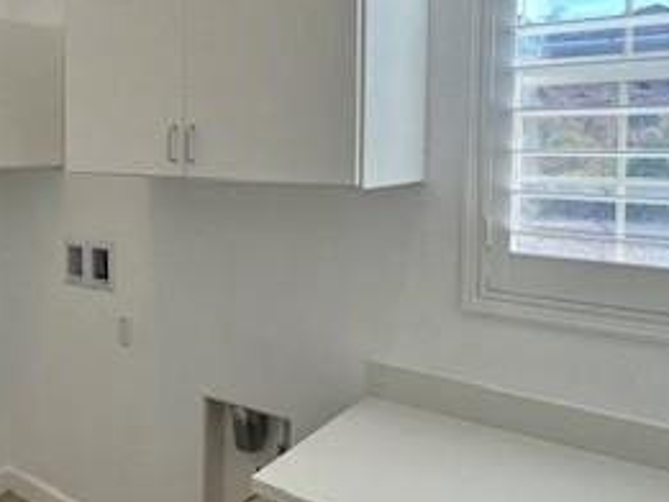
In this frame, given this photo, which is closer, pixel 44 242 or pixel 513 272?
pixel 513 272

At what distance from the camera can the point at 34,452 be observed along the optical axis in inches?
117

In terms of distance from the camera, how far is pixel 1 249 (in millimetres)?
2908

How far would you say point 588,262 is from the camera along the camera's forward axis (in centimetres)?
190

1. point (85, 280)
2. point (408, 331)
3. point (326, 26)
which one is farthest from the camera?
point (85, 280)

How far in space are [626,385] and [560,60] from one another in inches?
31.3

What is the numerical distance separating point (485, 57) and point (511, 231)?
1.51 ft

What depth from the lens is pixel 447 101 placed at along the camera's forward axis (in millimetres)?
1990

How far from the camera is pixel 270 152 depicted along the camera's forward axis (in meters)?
1.82

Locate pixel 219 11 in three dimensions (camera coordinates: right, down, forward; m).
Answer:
(-0.32, -0.67, 1.83)

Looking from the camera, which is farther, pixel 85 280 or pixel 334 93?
pixel 85 280

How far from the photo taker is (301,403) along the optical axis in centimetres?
231

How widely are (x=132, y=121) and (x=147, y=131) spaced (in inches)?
2.8

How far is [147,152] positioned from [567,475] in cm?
134

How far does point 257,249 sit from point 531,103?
932 mm

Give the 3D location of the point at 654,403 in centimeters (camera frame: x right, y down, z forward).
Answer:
(70, 33, 189)

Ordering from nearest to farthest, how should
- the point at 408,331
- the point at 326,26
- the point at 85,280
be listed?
the point at 326,26
the point at 408,331
the point at 85,280

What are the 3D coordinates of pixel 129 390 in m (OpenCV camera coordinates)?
(-0.81, 0.54, 2.65)

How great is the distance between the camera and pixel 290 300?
2287 mm

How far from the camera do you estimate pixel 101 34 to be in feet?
6.65

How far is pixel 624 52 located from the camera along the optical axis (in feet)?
5.85

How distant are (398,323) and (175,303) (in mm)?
834

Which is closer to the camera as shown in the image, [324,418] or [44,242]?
[324,418]
